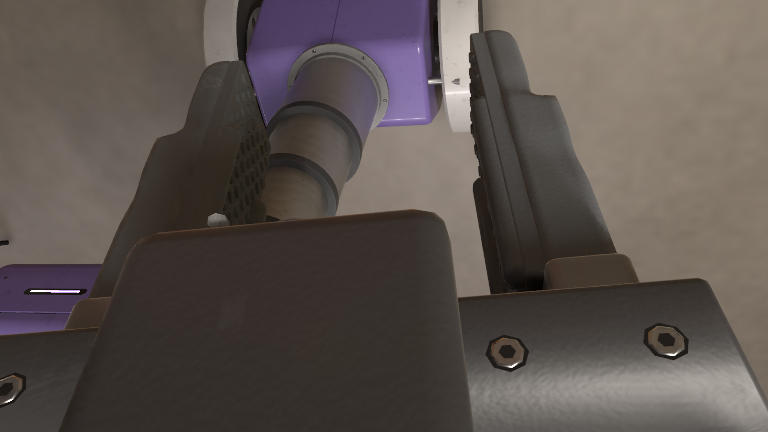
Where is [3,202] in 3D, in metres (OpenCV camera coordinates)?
(-1.282, -0.045, 2.024)

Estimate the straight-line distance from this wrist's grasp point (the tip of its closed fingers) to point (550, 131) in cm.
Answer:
5.9

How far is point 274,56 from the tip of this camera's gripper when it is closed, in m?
1.028

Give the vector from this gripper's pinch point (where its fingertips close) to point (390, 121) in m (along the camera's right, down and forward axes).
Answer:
(0.018, -0.153, 1.016)

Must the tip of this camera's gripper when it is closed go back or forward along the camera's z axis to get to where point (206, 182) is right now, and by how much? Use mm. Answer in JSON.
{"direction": "back", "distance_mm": 40}

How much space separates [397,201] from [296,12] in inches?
28.25

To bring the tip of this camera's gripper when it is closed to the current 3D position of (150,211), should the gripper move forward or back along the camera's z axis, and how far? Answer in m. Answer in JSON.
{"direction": "back", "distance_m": 0.046}

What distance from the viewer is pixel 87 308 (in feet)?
0.304

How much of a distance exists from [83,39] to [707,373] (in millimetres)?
1798

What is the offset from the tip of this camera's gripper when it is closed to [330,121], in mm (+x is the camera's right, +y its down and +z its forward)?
(-79, -117, 790)

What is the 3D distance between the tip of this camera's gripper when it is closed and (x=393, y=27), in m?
0.993

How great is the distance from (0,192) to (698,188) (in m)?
2.142

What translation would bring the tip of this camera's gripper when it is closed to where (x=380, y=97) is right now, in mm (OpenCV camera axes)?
(-1, -191, 971)

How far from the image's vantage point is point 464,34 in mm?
1071

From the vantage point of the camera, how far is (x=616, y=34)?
1364mm

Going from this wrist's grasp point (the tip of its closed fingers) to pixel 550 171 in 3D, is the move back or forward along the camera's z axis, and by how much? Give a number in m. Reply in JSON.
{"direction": "back", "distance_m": 0.051}

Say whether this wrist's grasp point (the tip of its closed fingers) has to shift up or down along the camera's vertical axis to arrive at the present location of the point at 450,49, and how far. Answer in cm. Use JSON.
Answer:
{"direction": "up", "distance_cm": 26.9}

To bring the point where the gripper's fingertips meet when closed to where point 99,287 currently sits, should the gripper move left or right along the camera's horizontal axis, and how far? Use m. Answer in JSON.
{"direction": "left", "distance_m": 0.041}

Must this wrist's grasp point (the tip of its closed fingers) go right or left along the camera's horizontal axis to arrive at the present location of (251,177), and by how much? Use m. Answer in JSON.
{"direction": "left", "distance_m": 0.026}

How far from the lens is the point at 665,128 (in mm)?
1488
